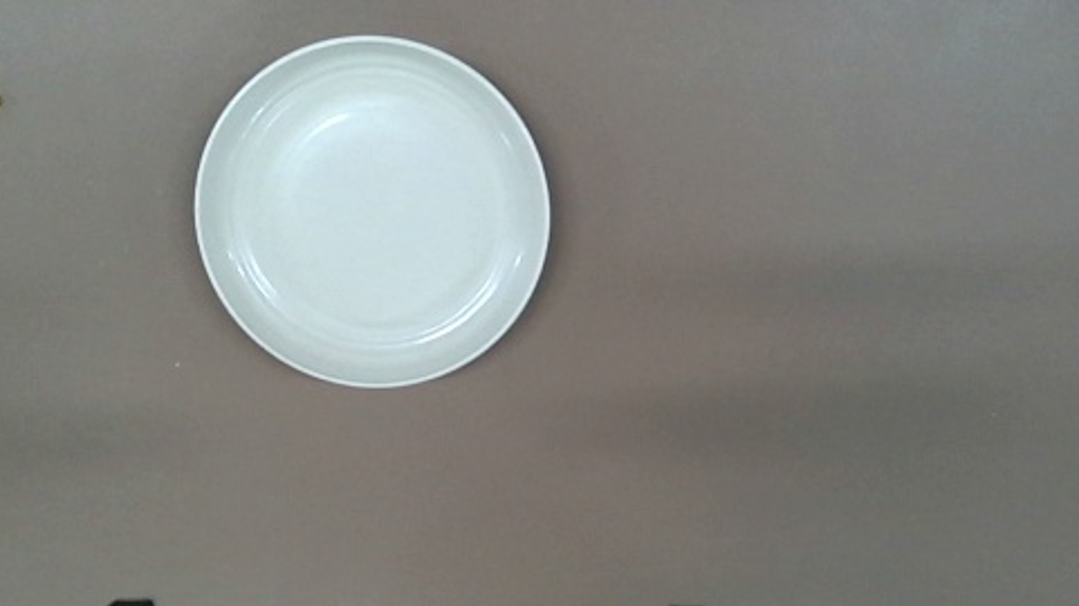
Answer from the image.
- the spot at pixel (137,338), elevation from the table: 0 cm.
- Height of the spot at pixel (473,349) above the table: 2 cm.
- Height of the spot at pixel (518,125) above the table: 2 cm.
